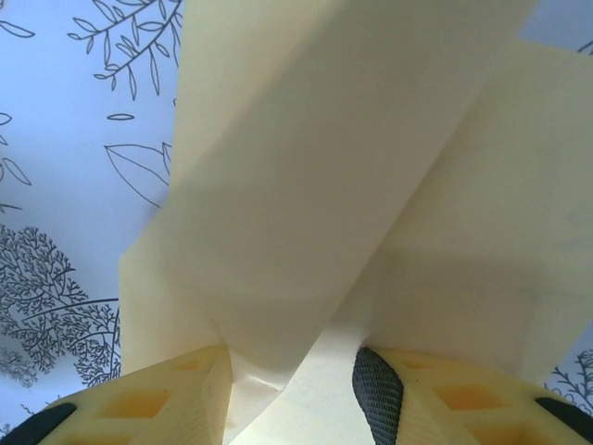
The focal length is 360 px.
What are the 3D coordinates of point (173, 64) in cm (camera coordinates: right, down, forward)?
(-2.7, -3.4, 7.8)

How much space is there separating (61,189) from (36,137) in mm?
15

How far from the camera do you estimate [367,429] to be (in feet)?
0.313

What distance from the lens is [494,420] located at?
5.8 cm

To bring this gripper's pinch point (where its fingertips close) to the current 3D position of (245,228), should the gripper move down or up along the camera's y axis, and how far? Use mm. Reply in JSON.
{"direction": "up", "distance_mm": 34}

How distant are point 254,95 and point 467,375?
0.071 metres

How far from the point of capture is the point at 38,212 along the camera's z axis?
0.106 m

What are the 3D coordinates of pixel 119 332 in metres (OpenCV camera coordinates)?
(-0.057, 0.035, 0.113)

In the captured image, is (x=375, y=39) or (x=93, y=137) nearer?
(x=375, y=39)

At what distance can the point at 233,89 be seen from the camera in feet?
0.247

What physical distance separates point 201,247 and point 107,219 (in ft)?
0.104

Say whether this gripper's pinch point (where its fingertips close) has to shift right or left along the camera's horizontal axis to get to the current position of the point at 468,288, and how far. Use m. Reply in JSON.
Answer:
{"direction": "right", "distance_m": 0.034}

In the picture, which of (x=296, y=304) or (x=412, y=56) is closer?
(x=412, y=56)

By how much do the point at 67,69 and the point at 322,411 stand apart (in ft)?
0.356

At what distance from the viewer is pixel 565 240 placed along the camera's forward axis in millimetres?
67

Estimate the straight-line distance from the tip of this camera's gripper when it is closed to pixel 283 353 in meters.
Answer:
0.006

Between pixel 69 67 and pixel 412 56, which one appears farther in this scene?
pixel 69 67

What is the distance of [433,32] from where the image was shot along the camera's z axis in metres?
0.061

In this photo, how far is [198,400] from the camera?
2.54 inches

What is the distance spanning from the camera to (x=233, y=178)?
0.080 metres

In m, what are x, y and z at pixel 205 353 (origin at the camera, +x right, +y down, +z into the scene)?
(-0.022, 0.030, 0.083)

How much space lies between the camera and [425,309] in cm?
8.0

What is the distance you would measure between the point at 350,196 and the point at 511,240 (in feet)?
0.106

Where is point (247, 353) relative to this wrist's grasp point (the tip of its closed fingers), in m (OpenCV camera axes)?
(-0.015, -0.001, 0.003)

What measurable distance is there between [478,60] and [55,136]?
101mm
